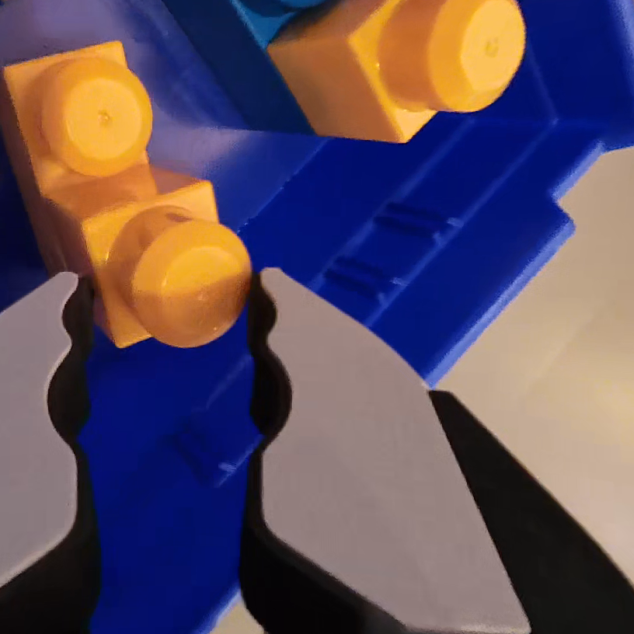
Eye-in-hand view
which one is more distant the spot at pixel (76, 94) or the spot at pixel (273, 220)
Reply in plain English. My answer is the spot at pixel (273, 220).
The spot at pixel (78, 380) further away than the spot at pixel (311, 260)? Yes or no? no
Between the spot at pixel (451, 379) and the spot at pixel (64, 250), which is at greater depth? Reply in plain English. The spot at pixel (451, 379) lies farther out.
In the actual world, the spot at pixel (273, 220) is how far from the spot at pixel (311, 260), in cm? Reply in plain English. About 3.1 cm.
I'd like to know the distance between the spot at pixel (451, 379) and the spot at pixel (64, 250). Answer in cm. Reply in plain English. About 23.3 cm, straight-line.
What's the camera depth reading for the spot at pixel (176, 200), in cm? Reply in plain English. I'd estimate 13.5 cm.
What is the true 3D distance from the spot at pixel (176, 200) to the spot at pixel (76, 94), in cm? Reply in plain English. Approximately 3.2 cm.
